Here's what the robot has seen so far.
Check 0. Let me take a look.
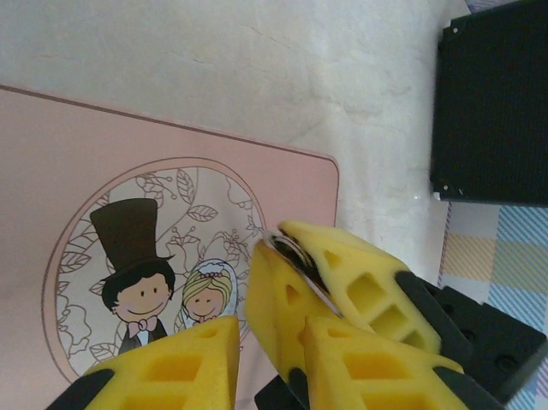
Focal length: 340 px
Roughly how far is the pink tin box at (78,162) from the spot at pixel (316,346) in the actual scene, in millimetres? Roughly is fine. 109 mm
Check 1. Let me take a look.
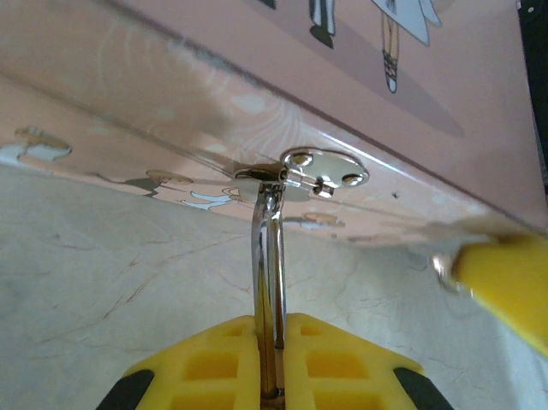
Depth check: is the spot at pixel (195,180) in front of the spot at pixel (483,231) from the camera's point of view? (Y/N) Y
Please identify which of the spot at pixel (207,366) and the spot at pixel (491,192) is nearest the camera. The spot at pixel (207,366)
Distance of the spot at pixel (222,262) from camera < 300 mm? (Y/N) Y
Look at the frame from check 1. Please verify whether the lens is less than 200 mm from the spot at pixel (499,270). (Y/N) Y
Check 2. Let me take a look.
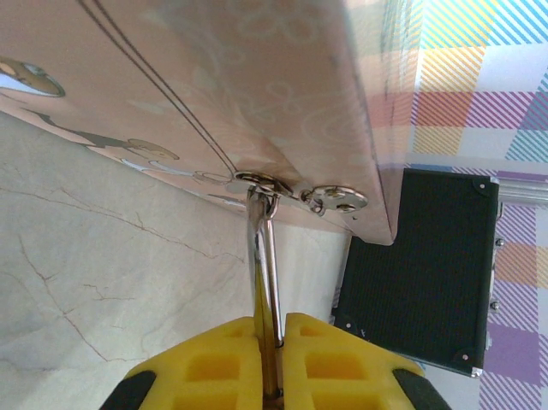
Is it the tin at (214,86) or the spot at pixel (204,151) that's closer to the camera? The tin at (214,86)
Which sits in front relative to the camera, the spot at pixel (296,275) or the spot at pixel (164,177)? The spot at pixel (164,177)
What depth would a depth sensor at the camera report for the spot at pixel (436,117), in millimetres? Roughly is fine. 644 mm
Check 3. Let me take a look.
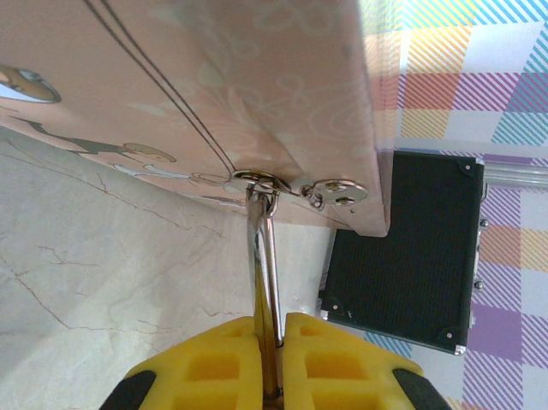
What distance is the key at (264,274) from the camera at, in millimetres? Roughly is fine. 74 mm
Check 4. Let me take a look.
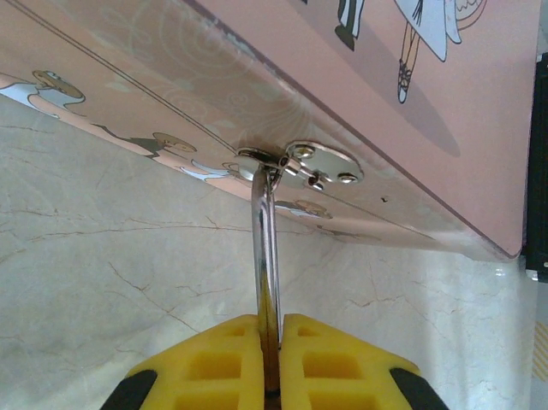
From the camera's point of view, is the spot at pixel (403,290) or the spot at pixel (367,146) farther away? The spot at pixel (403,290)
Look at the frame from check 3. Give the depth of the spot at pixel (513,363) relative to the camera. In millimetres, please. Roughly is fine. 576 mm
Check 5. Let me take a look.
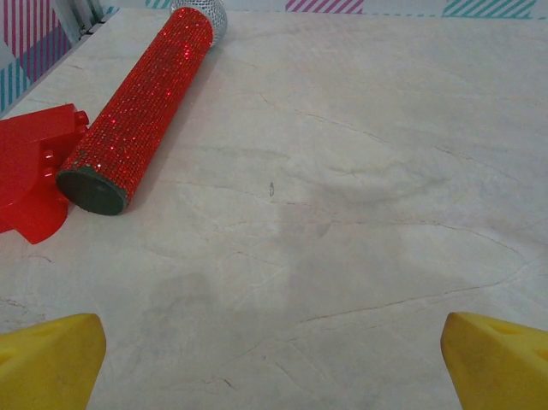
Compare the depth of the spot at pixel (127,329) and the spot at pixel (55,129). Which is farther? The spot at pixel (55,129)
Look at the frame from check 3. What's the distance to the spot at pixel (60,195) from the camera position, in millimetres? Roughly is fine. 109 mm
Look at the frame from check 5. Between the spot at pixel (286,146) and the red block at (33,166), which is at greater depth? The spot at pixel (286,146)
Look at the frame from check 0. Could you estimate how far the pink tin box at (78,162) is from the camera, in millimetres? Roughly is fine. 126 mm
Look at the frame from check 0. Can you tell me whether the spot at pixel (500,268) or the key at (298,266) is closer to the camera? The key at (298,266)
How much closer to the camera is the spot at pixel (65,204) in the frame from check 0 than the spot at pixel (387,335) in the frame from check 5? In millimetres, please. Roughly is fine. 22 mm
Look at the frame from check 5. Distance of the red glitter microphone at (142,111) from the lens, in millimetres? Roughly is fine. 201 mm
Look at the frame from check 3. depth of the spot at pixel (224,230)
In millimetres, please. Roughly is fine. 217 mm
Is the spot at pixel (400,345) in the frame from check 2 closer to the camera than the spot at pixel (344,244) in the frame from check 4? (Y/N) N
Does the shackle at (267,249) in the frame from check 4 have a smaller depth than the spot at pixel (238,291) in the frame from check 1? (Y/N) Y
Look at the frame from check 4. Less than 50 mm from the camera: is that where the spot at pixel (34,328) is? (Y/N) N
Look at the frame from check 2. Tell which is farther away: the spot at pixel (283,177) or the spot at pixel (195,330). The spot at pixel (195,330)
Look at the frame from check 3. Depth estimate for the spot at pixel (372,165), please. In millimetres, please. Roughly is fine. 75 mm
